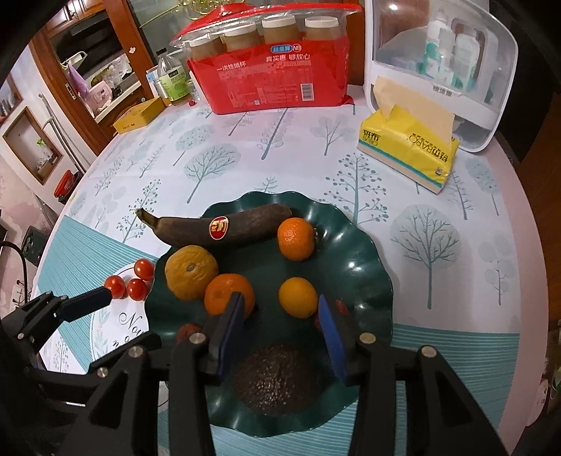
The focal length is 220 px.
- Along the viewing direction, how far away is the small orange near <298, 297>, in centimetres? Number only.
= 16.7
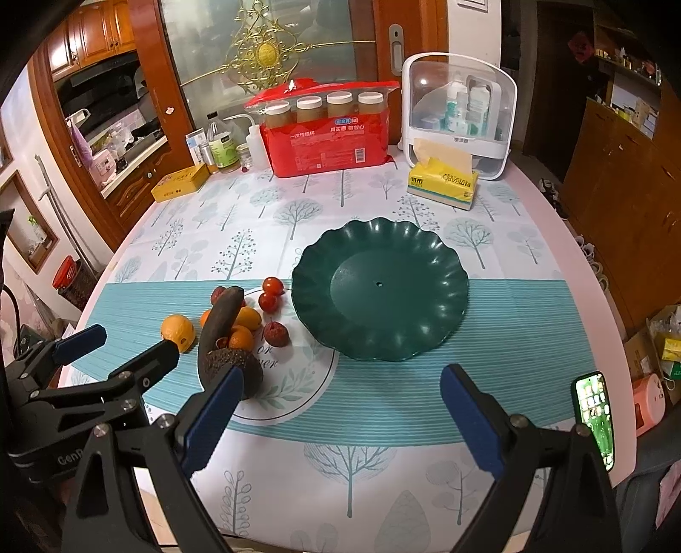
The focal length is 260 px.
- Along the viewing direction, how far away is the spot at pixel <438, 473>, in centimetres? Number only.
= 21.3
